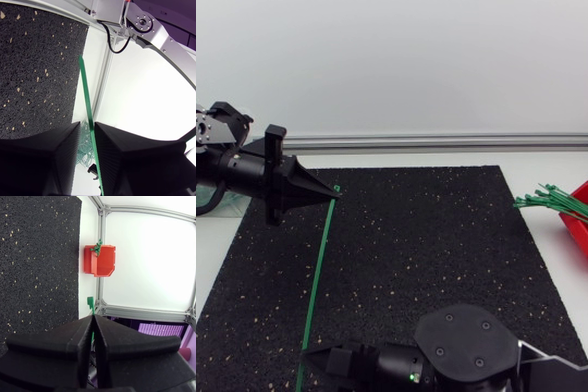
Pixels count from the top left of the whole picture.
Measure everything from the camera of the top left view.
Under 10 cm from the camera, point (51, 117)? no
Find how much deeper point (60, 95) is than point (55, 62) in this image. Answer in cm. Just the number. 6.3
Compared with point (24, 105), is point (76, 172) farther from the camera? yes
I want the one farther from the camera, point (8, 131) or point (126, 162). point (8, 131)
